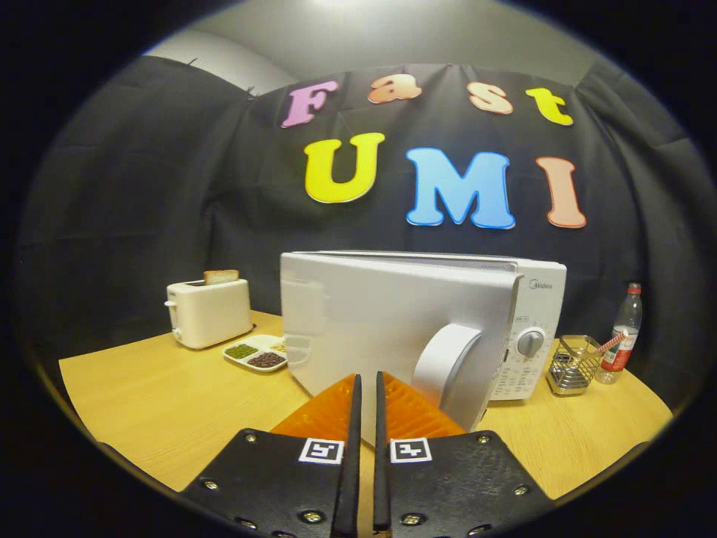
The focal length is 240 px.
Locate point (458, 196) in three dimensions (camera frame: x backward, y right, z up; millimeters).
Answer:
(-677, 303, 257)

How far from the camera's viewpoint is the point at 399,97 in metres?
0.74

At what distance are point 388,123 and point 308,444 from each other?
98.2 cm

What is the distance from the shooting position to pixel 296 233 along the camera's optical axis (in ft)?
2.73

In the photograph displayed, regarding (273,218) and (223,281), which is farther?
(273,218)

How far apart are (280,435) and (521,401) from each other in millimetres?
372

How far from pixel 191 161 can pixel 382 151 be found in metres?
0.79

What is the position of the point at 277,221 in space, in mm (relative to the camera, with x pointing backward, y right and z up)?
(-852, -299, 201)

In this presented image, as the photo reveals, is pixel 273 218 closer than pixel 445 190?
No

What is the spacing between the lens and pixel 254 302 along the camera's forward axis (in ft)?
2.85

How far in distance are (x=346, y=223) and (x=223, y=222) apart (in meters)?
0.54

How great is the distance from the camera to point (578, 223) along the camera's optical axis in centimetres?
54.6

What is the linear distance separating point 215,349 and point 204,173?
851mm

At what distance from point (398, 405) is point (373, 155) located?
0.85 metres

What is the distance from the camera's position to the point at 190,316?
1.428 ft

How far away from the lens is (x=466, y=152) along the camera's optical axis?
0.67 m

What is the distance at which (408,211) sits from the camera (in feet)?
2.37

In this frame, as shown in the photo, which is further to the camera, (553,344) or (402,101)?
(402,101)

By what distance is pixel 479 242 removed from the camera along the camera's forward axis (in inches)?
25.93

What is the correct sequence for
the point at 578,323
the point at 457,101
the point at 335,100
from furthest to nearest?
the point at 335,100
the point at 457,101
the point at 578,323

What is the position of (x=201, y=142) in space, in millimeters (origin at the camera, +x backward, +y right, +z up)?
(-771, -707, 647)

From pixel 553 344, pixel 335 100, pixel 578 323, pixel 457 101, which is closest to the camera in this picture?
pixel 553 344

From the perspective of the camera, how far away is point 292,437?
6.6 cm
